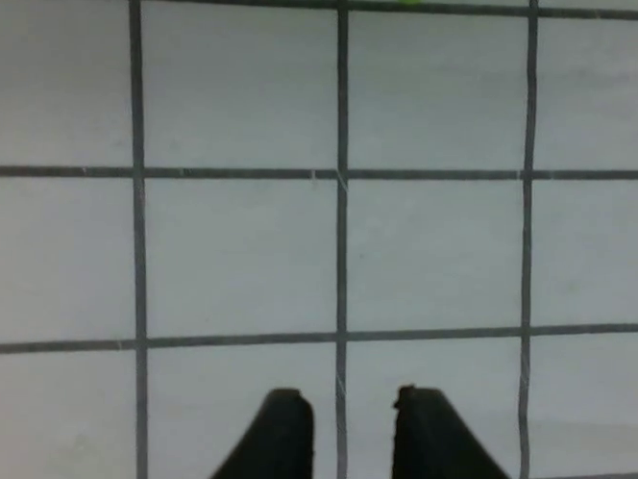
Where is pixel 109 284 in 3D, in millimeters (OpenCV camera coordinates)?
(-49, 10, 204)

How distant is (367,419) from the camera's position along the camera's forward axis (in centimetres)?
22.0

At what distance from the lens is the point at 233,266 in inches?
8.24

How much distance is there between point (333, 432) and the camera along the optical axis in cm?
21.8

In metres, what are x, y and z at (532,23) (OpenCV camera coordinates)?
(0.053, -0.054, 0.216)

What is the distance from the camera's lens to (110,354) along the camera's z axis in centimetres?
20.6

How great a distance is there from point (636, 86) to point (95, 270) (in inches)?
5.65

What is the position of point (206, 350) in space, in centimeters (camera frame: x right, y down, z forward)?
(-2.7, 2.7, 21.0)

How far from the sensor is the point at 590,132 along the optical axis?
0.730 ft

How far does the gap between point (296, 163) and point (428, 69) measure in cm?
4.0

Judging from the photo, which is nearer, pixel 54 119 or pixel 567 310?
pixel 54 119

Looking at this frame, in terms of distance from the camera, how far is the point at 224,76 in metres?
0.204

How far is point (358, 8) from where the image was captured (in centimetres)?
20.8

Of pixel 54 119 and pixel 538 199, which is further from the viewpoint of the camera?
pixel 538 199

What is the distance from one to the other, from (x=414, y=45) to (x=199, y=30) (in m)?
0.052

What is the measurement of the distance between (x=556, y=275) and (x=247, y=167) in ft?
0.280

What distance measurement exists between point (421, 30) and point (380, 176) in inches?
1.45

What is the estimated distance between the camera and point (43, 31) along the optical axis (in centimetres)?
19.5

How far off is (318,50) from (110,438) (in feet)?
0.344

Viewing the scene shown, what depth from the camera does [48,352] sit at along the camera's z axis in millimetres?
203
